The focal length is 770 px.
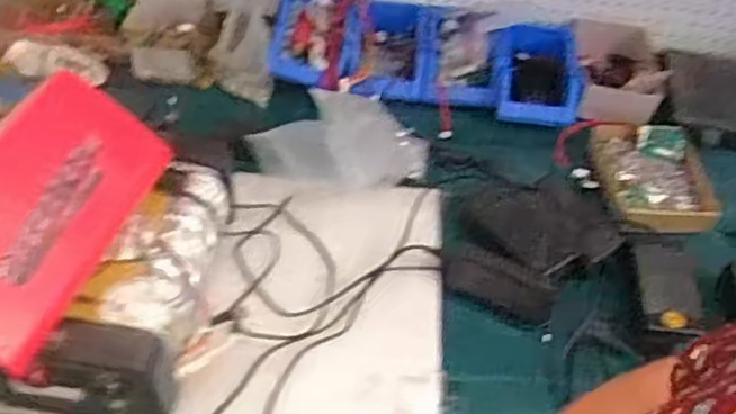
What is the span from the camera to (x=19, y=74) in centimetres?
116.3

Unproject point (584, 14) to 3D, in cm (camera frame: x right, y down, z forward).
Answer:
(35.8, -31.9, 128.0)

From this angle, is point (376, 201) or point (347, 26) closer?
point (376, 201)

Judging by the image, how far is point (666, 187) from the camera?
110.5cm

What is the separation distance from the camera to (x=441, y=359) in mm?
906

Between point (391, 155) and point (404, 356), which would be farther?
point (391, 155)

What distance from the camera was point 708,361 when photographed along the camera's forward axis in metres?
0.447

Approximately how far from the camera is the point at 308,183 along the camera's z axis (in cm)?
106.7

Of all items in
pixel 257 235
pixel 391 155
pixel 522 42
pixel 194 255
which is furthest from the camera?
pixel 522 42

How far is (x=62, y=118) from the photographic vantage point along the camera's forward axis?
0.788 m

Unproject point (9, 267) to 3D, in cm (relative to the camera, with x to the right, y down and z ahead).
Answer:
(-31.8, 5.3, 68.6)

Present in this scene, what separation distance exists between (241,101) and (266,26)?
0.120m

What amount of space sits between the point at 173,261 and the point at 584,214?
55.1 centimetres

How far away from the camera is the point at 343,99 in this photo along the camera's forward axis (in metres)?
1.131

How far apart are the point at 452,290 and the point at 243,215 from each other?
0.294 m

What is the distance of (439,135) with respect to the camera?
116.6 cm

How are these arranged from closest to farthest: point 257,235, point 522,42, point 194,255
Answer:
point 194,255 → point 257,235 → point 522,42

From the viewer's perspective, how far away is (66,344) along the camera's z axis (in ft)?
2.356

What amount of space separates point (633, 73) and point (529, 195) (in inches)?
11.96

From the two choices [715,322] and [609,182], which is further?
[609,182]

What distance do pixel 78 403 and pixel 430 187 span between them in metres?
0.542

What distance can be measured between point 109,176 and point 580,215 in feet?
2.005

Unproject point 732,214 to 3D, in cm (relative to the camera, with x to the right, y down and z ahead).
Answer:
(50.5, 1.0, 107.4)
